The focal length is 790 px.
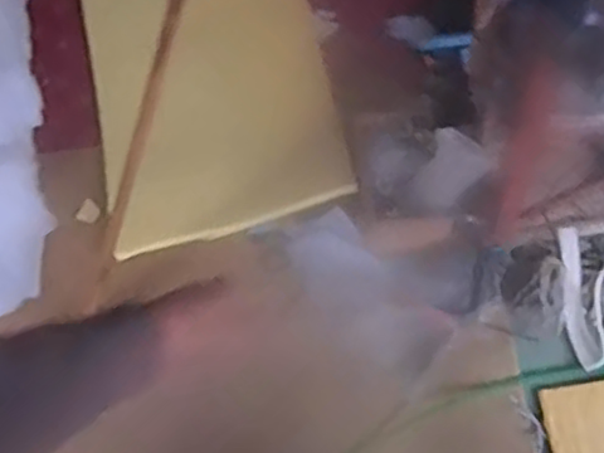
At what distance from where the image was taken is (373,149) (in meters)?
1.603

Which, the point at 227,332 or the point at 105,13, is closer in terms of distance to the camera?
the point at 227,332

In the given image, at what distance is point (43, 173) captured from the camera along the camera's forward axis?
1.698 meters

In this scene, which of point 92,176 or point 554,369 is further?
point 92,176

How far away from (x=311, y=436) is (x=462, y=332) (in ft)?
1.149

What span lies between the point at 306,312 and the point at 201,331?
21.2 cm

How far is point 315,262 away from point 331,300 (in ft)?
0.271

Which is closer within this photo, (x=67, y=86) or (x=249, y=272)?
(x=249, y=272)

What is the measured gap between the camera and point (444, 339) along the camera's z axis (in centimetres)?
150.6

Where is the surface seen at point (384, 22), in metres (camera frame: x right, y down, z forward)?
(0.192, -0.477, 1.812)

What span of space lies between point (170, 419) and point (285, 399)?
22.5 cm

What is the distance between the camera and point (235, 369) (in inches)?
63.37

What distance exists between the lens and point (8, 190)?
1.540 metres

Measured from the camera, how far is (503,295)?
4.846 feet

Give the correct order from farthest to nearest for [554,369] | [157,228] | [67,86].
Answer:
[67,86] → [157,228] → [554,369]

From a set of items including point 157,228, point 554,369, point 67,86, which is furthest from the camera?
point 67,86

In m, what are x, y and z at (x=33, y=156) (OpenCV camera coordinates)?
(-0.535, -0.143, 1.651)

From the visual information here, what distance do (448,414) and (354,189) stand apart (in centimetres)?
47.8

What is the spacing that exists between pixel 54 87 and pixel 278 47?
0.534 m

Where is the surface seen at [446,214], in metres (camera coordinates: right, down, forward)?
(0.271, -0.022, 1.465)

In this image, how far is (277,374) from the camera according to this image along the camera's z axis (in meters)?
1.593

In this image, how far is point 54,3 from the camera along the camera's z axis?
191.9 cm

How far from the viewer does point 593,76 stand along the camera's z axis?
108.2cm
